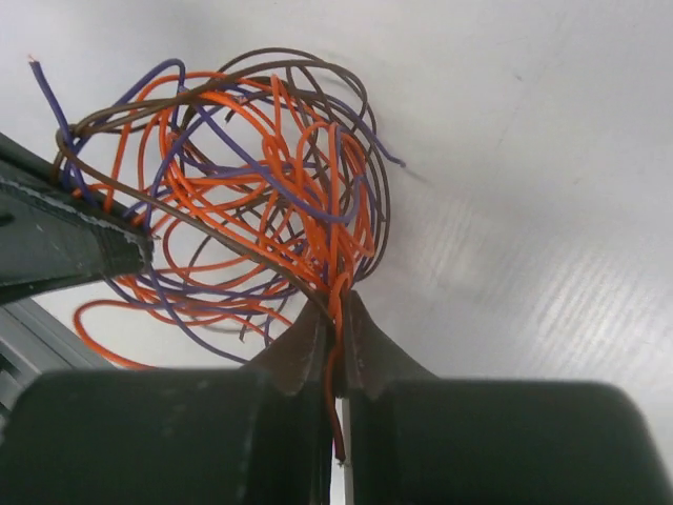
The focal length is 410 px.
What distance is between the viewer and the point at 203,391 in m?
0.03

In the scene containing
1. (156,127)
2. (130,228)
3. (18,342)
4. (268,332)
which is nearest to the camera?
(130,228)

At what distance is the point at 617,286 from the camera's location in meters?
0.16

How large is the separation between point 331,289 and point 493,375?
0.09 metres

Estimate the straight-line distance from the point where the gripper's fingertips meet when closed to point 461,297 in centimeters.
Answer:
6.4

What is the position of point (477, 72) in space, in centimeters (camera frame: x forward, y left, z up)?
(18.1, -6.2, 8.3)

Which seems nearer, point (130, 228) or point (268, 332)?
point (130, 228)

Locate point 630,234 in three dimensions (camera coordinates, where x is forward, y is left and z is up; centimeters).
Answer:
(15.8, -11.4, 0.9)

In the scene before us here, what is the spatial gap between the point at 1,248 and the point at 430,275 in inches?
6.06

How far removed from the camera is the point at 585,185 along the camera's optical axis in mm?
165

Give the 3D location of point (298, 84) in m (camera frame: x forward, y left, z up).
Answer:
(0.212, 0.021, 0.090)

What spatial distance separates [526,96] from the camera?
174mm

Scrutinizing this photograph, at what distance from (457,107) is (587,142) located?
0.180 ft

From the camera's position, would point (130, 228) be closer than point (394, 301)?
Yes

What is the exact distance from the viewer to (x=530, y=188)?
0.17 m

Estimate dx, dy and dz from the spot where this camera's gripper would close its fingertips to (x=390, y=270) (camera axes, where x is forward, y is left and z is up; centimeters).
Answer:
(4.3, -2.6, 1.2)

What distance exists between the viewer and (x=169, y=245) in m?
0.24

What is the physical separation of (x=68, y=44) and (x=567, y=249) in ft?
1.09

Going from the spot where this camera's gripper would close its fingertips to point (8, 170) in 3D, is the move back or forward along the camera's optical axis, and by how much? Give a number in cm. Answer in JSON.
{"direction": "back", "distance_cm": 4.3}

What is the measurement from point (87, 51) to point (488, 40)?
25.4cm

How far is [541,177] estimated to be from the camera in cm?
17.1

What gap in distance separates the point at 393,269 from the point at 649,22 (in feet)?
0.46

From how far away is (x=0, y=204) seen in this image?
109 mm

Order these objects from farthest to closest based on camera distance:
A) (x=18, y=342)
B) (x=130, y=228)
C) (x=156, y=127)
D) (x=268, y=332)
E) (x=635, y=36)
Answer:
(x=18, y=342) → (x=156, y=127) → (x=268, y=332) → (x=635, y=36) → (x=130, y=228)

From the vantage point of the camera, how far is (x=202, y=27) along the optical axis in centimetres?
23.7

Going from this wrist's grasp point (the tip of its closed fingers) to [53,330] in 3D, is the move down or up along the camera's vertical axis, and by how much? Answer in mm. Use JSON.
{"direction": "down", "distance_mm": 31}

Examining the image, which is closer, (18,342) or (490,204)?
(490,204)
